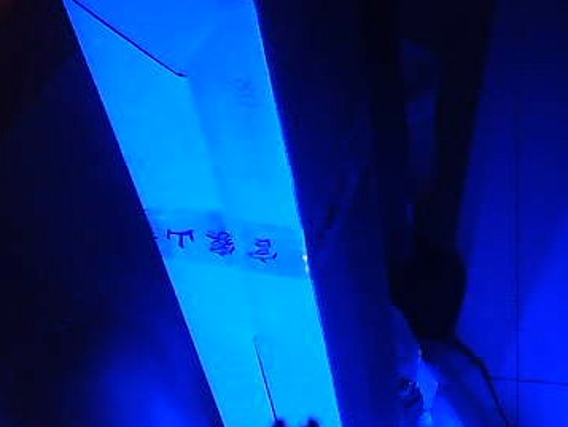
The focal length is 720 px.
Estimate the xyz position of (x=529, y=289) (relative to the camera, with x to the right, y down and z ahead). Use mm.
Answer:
(386, 120, 1123)

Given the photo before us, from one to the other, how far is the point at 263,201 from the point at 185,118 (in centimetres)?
6.9

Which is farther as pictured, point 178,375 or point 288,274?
point 178,375

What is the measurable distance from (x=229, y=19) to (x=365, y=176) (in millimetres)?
230

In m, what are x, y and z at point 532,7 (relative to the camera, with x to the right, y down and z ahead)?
(0.634, -0.527, 1.768)

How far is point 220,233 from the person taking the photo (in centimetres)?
48.1

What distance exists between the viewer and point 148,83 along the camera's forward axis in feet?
1.364

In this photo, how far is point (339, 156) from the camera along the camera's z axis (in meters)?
0.501

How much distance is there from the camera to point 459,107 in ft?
4.954

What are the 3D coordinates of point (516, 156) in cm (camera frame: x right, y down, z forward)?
(44.8, -10.7, 135.8)

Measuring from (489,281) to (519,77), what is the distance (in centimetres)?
60.7

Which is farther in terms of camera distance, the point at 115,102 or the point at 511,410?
the point at 511,410

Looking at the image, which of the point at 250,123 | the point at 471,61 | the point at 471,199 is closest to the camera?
the point at 250,123

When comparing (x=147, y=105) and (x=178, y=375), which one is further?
(x=178, y=375)

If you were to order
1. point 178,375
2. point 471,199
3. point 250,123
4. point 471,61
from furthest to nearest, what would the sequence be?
point 471,61
point 471,199
point 178,375
point 250,123

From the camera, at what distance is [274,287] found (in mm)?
501

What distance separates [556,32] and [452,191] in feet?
2.051

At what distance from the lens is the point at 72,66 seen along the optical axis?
0.548 metres

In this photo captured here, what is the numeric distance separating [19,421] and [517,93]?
1230 mm

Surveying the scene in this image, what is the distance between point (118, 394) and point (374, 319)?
0.256 metres

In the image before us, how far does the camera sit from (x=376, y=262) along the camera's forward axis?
0.634 meters

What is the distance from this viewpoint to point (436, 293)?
1.125m

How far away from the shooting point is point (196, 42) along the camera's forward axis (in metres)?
0.386
